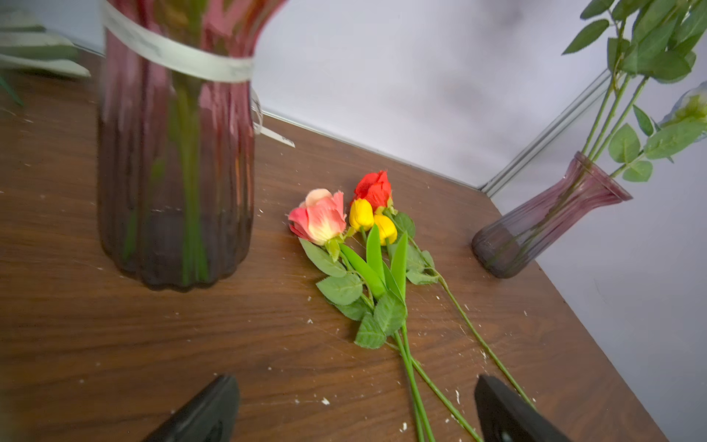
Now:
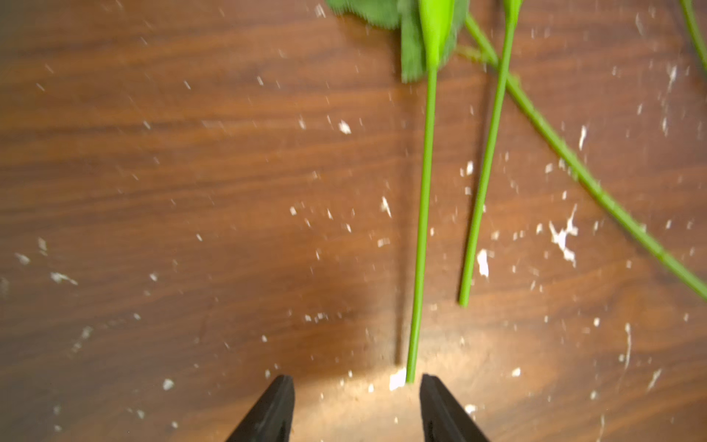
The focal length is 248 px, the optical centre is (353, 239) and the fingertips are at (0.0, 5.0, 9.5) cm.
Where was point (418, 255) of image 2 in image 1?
out of view
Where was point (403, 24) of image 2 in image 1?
[363, 318]
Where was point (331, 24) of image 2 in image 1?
[315, 327]
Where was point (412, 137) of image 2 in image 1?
[367, 404]
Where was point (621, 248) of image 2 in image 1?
out of view
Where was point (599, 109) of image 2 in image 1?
[460, 377]
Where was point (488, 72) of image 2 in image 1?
[401, 356]
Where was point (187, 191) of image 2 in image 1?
out of view
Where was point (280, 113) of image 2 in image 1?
[281, 392]
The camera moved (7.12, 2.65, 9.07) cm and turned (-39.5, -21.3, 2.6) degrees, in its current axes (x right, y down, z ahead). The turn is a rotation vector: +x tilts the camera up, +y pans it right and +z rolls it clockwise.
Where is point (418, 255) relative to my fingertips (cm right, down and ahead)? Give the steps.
Match in image 1: out of view, so can't triangulate
Depth ≈ 14.2 cm
Right of the camera = (x - centre x) × depth / focal length = (418 - 353) × 14.2 / 248 = 3.7 cm
Down from the camera = (y - centre y) × depth / focal length = (255 - 239) × 14.2 / 248 = 0.9 cm
Offset = (right, down, depth) - fingertips = (3.7, 0.9, 14.2) - (0.0, 5.0, 9.5) = (3.7, -4.1, 4.7) cm
If I closed now, would that point be between the fingertips? no
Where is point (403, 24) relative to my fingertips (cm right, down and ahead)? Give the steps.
Match in image 1: (363, 318)
Lens distortion: small, but non-square pixels can throw off triangulation
Depth ≈ 14.3 cm
Right of the camera ≈ 2.9 cm
Down from the camera ≈ -11.6 cm
Offset = (right, down, depth) - fingertips = (2.9, -11.6, 14.3) - (0.0, 5.0, 9.5) = (2.9, -16.6, 4.8) cm
If I closed now, would that point be between the fingertips? no
